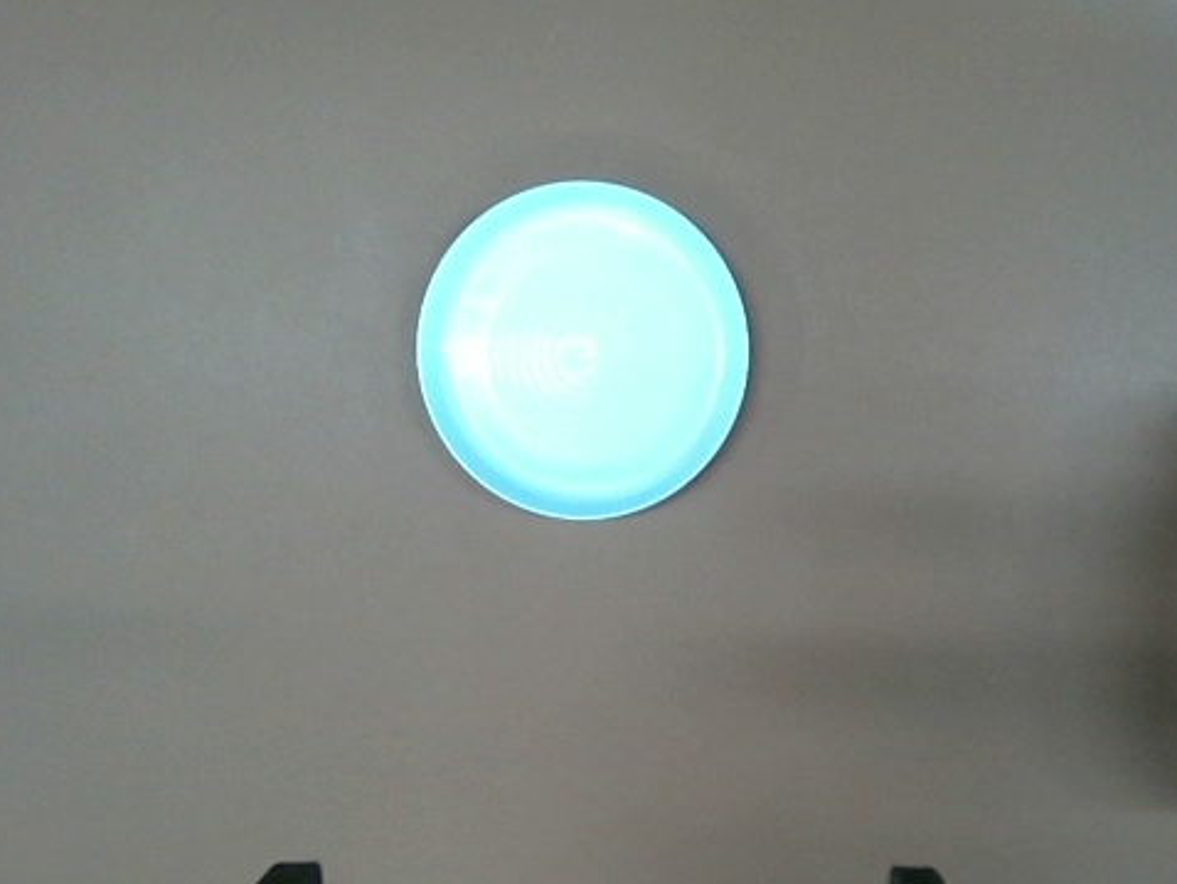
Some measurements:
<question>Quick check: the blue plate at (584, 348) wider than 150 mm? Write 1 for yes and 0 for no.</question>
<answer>1</answer>
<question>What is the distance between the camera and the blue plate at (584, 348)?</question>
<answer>Close to 542 mm.</answer>
